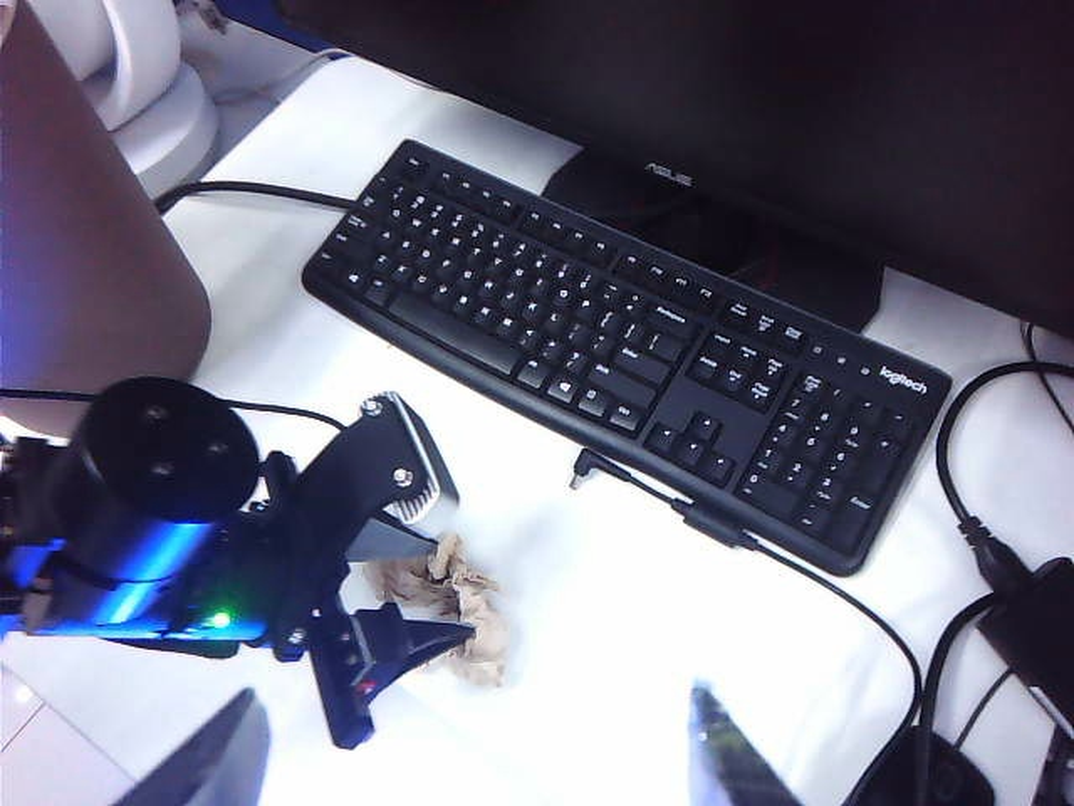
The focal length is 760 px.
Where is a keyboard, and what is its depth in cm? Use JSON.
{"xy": [784, 420], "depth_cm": 49.3}
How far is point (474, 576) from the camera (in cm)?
47.3
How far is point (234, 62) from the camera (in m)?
0.822
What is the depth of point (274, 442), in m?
0.543
